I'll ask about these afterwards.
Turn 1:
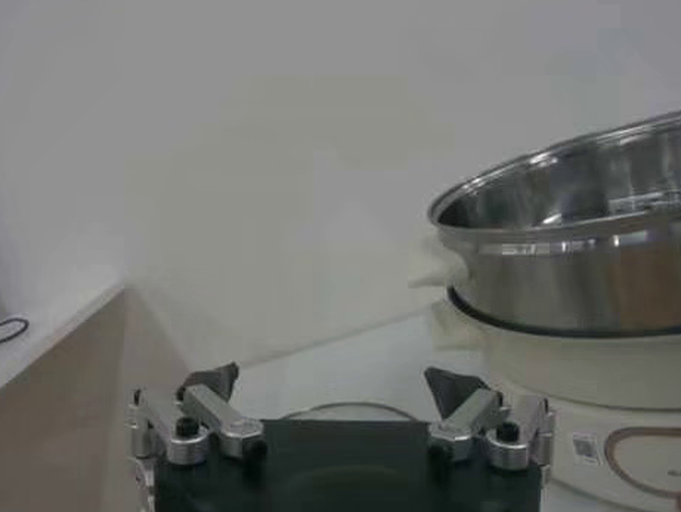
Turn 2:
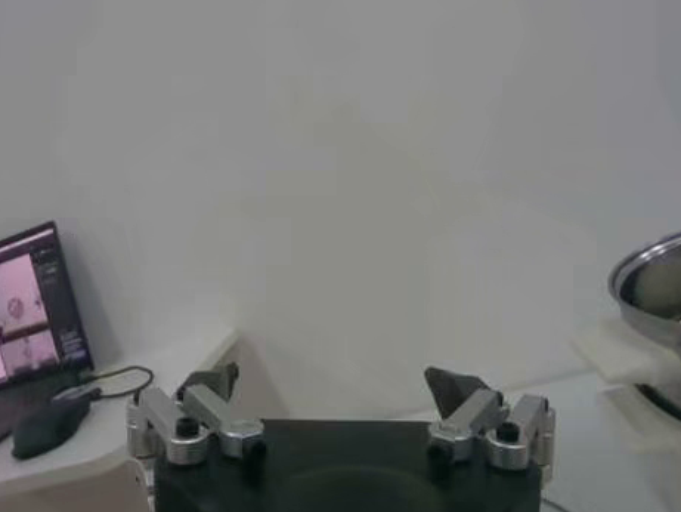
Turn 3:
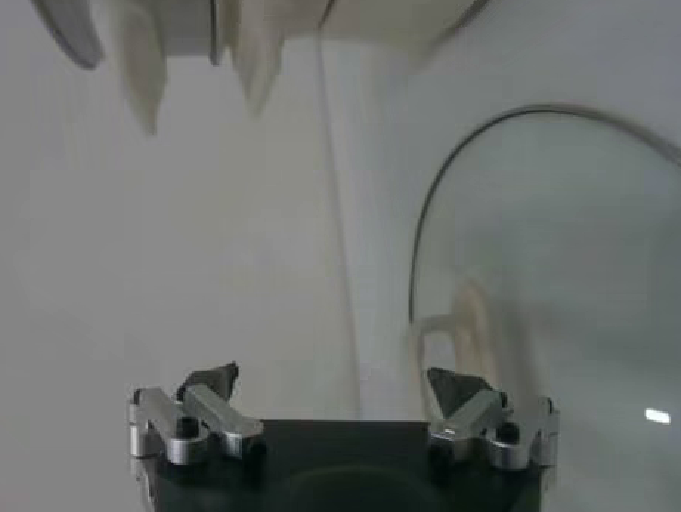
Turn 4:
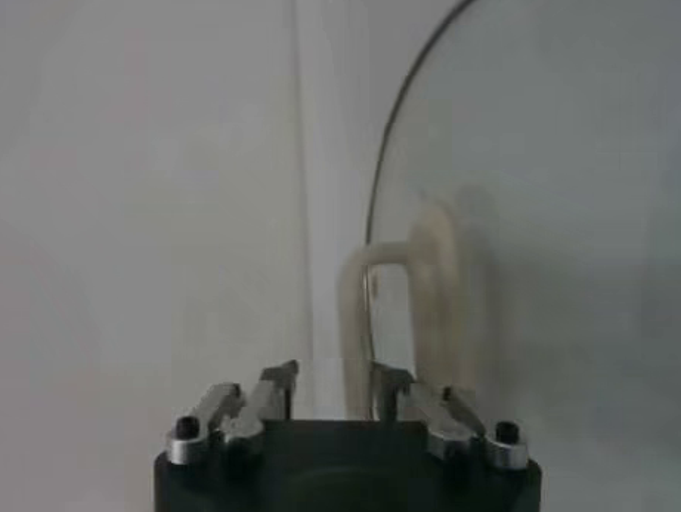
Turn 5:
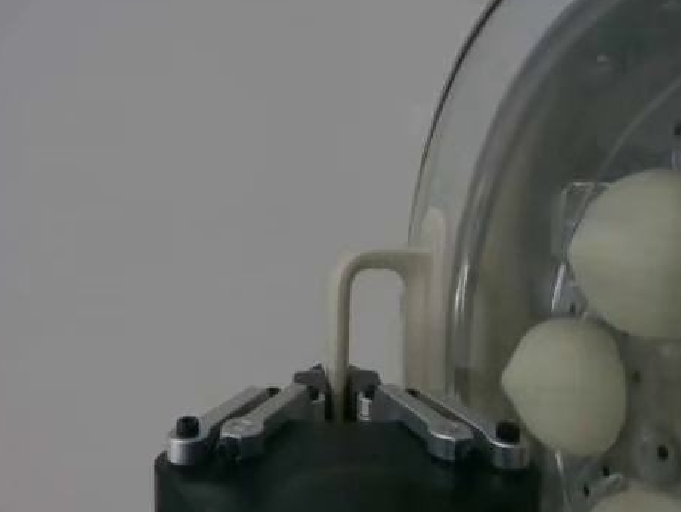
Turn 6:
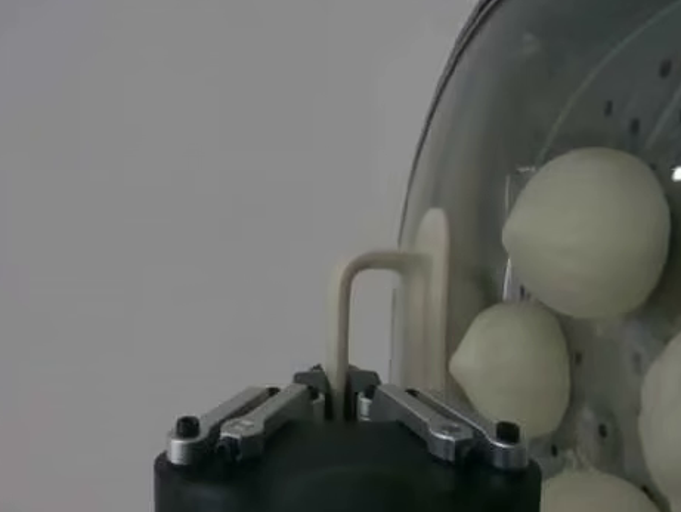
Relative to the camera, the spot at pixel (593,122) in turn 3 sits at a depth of 0.209 m.
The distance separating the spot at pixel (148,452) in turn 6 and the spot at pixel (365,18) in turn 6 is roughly 0.524 m.
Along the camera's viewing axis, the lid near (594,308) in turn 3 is 0.222 m out.
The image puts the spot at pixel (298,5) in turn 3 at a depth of 0.226 m.
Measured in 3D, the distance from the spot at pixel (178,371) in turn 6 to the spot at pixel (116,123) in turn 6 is 0.276 m.
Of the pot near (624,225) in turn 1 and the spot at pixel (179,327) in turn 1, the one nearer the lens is the pot near (624,225) in turn 1.
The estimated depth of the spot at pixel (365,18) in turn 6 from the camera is 0.531 m.
